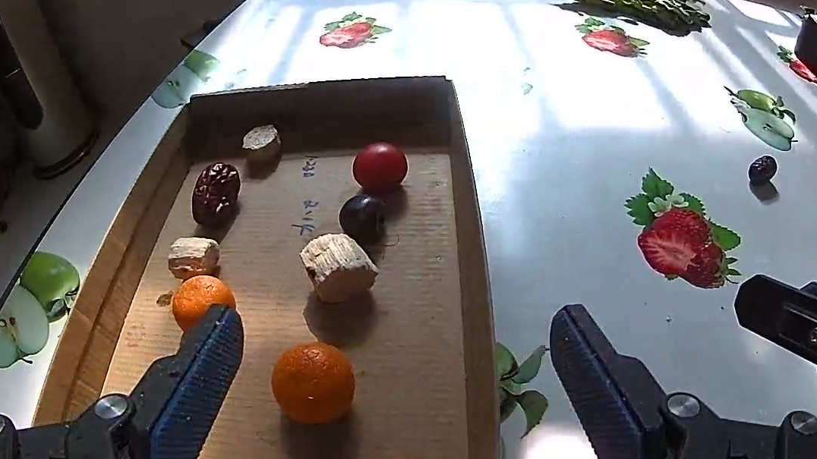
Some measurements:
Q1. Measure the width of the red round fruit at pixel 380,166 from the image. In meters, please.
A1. 0.031 m

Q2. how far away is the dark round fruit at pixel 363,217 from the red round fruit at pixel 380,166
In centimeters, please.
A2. 3.6 cm

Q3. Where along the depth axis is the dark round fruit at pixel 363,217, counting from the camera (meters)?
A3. 0.247 m

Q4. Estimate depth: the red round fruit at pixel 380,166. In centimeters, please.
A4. 26.9 cm

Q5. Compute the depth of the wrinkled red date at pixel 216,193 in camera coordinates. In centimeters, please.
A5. 26.7 cm

